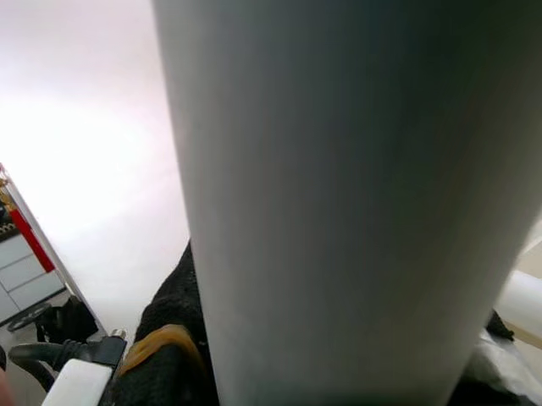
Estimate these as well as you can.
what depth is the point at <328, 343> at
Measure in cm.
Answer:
6.2
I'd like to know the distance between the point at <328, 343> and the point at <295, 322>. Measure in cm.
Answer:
0.7
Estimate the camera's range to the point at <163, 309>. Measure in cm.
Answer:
6.7
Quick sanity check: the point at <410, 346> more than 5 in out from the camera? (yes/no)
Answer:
No
